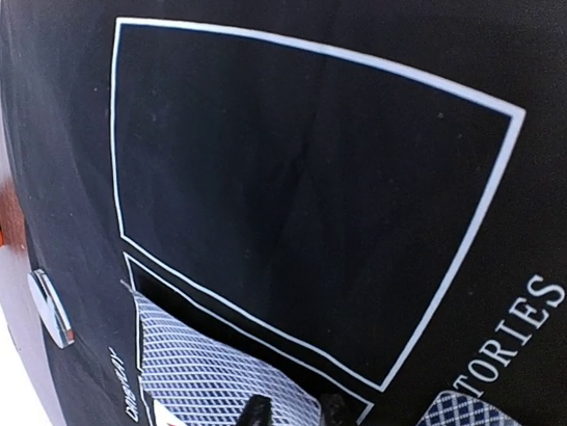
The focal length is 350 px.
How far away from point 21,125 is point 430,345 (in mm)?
201

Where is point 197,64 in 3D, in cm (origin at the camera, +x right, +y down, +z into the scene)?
(-2.0, -3.4, 7.5)

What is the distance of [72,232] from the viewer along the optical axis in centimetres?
14.4

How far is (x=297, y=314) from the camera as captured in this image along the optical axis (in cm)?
8.3

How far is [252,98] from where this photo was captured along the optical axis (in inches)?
2.80

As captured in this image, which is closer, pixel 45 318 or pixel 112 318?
pixel 112 318

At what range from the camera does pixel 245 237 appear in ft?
0.277

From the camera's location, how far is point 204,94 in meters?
0.077

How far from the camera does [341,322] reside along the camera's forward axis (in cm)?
7.6

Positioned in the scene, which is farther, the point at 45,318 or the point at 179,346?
the point at 45,318

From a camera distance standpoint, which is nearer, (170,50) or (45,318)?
(170,50)

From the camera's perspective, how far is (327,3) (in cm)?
5.5

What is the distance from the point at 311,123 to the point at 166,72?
0.134ft

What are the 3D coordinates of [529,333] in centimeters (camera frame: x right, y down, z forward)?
(4.5, 2.2, 5.2)

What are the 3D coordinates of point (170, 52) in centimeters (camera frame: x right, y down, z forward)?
(-2.7, -3.9, 7.7)

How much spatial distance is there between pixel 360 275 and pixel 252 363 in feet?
0.158

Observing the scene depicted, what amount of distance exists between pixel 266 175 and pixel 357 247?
0.025 meters

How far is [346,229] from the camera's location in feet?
0.225

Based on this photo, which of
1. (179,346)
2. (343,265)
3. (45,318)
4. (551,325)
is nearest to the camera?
(551,325)

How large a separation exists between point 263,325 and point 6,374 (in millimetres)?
818

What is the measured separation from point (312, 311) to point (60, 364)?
0.285 metres

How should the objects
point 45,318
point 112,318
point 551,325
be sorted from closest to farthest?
point 551,325, point 112,318, point 45,318

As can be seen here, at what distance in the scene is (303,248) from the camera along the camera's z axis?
0.076 metres
